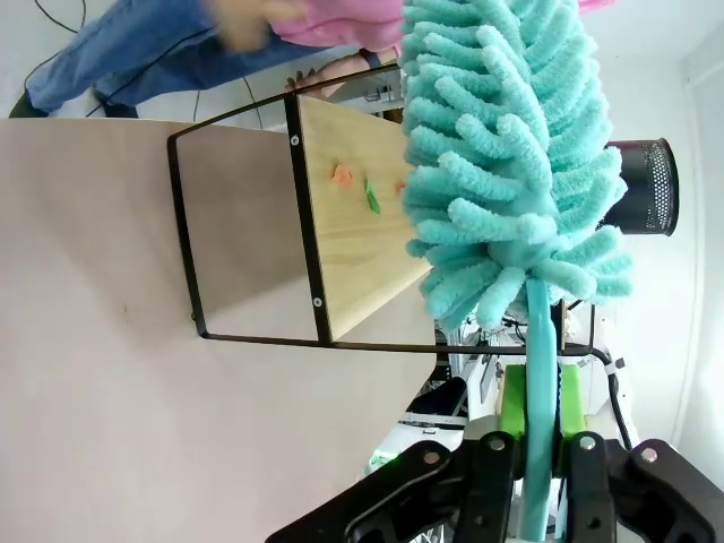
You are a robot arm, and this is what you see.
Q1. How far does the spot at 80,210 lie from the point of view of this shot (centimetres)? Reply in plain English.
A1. The camera sees the spot at 80,210 at a depth of 27.7 centimetres.

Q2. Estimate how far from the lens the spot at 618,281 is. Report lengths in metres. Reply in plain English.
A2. The spot at 618,281 sits 0.123 metres from the camera.

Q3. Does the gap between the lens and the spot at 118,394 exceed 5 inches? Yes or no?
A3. Yes.

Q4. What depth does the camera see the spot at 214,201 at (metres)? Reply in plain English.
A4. The spot at 214,201 is at a depth of 0.432 metres.

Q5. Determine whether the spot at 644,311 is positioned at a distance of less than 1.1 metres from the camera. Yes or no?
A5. No.

